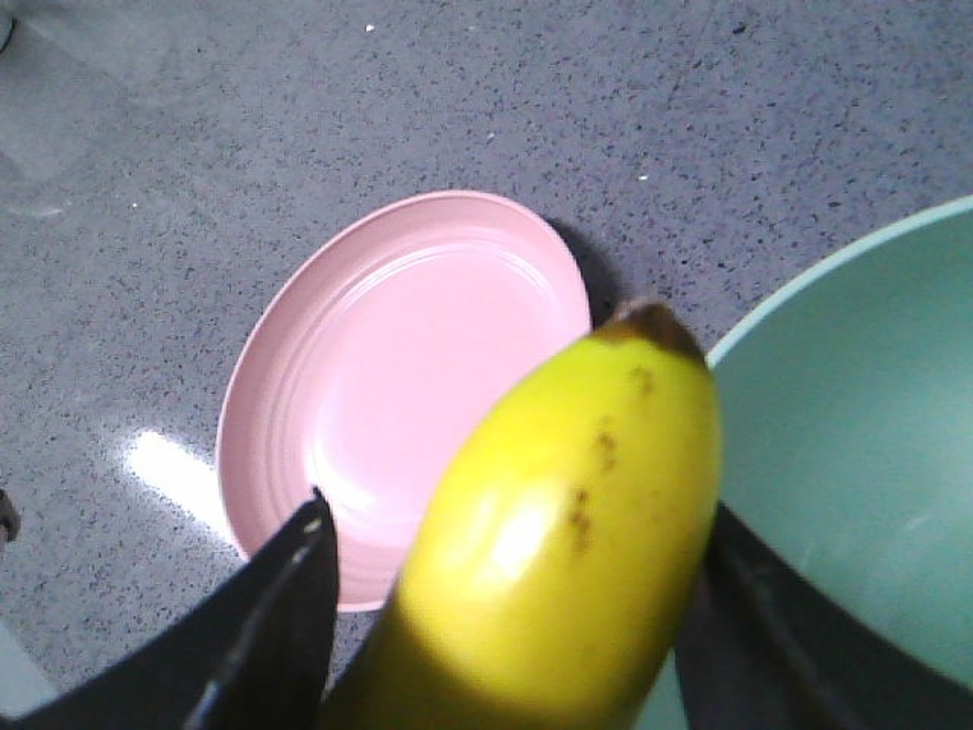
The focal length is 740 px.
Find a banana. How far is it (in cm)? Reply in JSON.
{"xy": [532, 615], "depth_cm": 8.1}
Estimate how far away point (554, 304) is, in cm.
32.5
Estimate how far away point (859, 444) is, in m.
0.213
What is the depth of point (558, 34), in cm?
42.1
